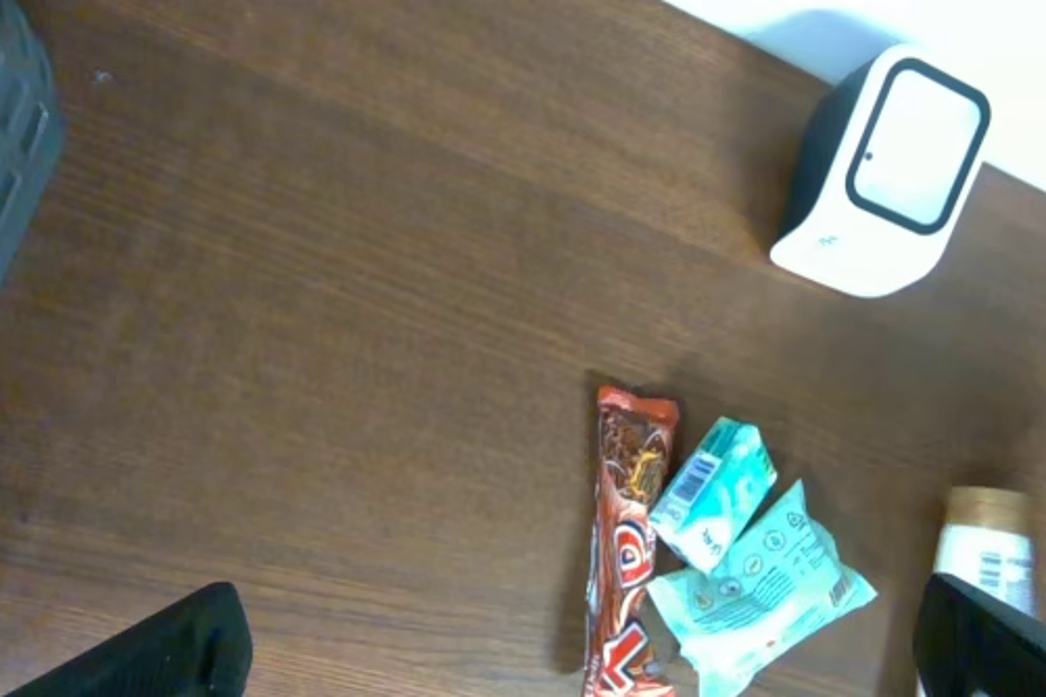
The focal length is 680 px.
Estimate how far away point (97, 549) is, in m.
0.318
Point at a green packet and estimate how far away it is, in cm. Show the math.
Pixel: (781, 587)
Opposite edges: (681, 649), (834, 544)
Apparent span = sqrt((834 - 681)**2 + (649 - 544)**2) = 186 px
Physical span ~ 11.0 cm
Distance from the camera = focal length * physical span / apparent span = 680 * 11.0 / 186 = 40.2 cm
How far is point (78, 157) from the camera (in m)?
0.332
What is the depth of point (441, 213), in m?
0.383
